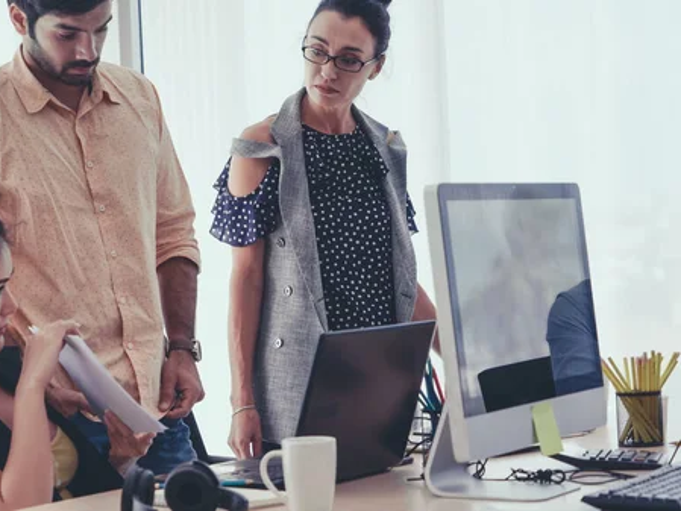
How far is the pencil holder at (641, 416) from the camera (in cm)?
203.3
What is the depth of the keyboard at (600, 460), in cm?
181.2
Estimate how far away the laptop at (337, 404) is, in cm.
178.7
